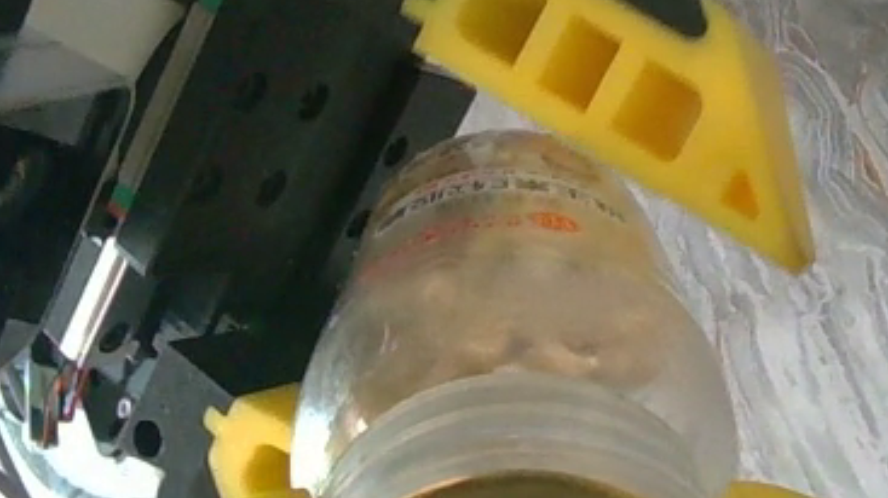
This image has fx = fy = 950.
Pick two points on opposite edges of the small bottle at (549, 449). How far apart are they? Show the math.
Real size ≈ 4.6 cm
Opposite edges: (294, 452), (736, 448)
Size in the image = √((736 - 294)² + (452 - 448)²) = 442 px
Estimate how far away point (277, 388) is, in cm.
15.1
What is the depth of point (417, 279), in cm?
10.1
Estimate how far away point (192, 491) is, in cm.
14.8
